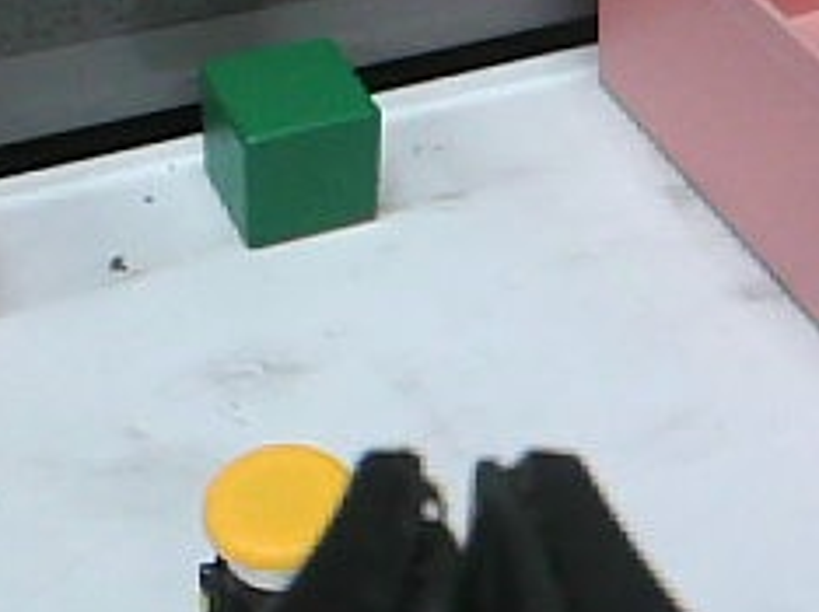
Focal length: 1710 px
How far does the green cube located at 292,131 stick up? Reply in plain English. It stands 50 millimetres high.
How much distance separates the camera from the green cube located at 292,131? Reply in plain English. Approximately 568 millimetres.
